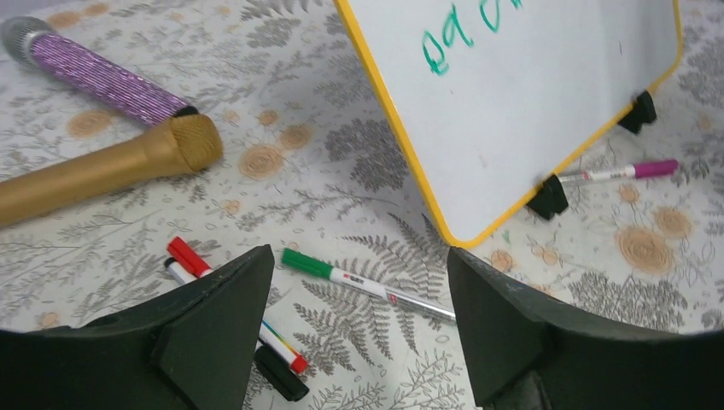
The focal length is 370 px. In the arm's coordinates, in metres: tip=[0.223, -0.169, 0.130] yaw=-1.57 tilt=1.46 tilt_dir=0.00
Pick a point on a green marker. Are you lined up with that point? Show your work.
Green marker: at (367, 284)
Spot straight below the gripper: (359, 335)
Gap right in the picture ≈ 0.006 m
Gap up in the picture ≈ 0.035 m
Picture right, in the arm's axes = (cos(yaw), sin(yaw)) = (cos(-1.57), sin(-1.57)) = (0.001, -1.000)
Picture up, in the arm's axes = (-sin(yaw), cos(yaw)) = (1.000, 0.001)
Move = gap right · picture right + gap up · picture up = 0.006 · (0.001, -1.000) + 0.035 · (1.000, 0.001) = (0.035, -0.006) m
New position = tip + move = (0.223, -0.169) + (0.035, -0.006) = (0.258, -0.175) m
Distance to move = √(0.035² + (-0.006)²) = 0.036 m
Lined up (within 0.02 m)? 0.036 ≥ 0.02, so no
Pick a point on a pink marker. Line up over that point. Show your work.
Pink marker: at (623, 170)
Spot straight below the gripper: (359, 335)
Gap right in the picture ≈ 0.230 m
Gap up in the picture ≈ 0.138 m
Picture right, in the arm's axes = (cos(yaw), sin(yaw)) = (cos(-1.57), sin(-1.57)) = (0.001, -1.000)
Picture up, in the arm's axes = (-sin(yaw), cos(yaw)) = (1.000, 0.001)
Move = gap right · picture right + gap up · picture up = 0.230 · (0.001, -1.000) + 0.138 · (1.000, 0.001) = (0.138, -0.230) m
New position = tip + move = (0.223, -0.169) + (0.138, -0.230) = (0.361, -0.399) m
Distance to move = √(0.138² + (-0.230)²) = 0.268 m
Lined up already (within 0.02 m)? 0.268 ≥ 0.02, so no
